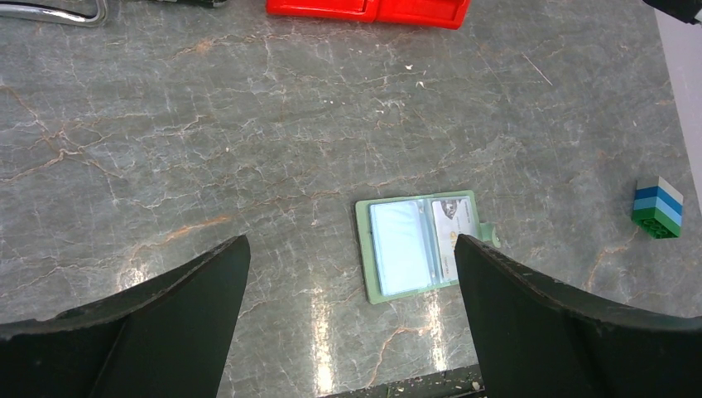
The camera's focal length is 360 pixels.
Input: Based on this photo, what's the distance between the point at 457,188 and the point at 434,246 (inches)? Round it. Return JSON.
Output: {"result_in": 3}
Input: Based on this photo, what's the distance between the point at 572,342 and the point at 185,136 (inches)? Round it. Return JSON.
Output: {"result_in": 13}
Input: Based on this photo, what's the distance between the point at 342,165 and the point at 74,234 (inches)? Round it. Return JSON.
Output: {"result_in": 9}
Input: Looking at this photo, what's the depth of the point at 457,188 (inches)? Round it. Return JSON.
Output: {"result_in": 17}
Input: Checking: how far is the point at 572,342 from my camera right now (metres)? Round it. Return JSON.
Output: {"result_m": 0.07}
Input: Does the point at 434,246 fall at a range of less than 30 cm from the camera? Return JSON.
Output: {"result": false}
